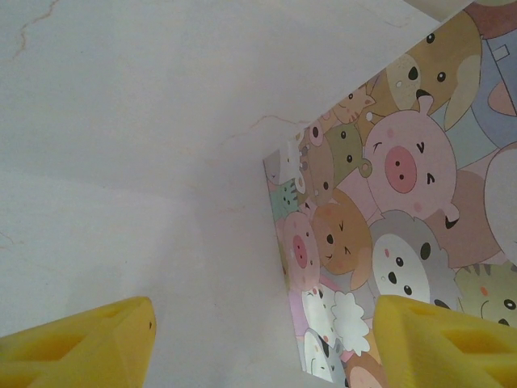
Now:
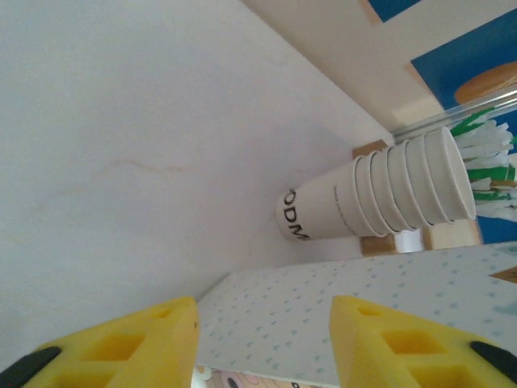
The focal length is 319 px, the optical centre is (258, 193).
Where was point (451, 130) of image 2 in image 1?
out of view
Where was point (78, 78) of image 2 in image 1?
[239, 57]
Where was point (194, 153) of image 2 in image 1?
[321, 109]
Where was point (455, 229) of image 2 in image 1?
out of view
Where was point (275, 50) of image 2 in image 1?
[395, 14]
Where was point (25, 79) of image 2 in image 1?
[209, 61]
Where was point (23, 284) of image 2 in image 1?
[215, 190]
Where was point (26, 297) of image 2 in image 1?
[216, 198]
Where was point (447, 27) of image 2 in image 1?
out of view
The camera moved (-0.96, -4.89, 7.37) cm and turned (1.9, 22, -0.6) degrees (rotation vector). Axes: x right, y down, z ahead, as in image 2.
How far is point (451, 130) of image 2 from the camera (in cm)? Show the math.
Match in image 1: out of view, so can't triangulate
Depth ≈ 39.7 cm
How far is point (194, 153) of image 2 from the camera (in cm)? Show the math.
Match in image 1: (321, 109)
Lens distortion: small
Corrected for the turn = (321, 109) rotated by (-1.9, -22, 0.6) degrees = (198, 120)
Parallax in y = 120 - 153 = -33 px
Pixels from centre = 120 - 193 = -73 px
Depth = (focal length * move down - pixels from centre * move ahead) / parallax = (319 * (-4.89) - (-73) * 7.37) / (-33) = (-1559.91 - (-538.01)) / (-33) = -1021.9 / (-33) = 31.0 cm
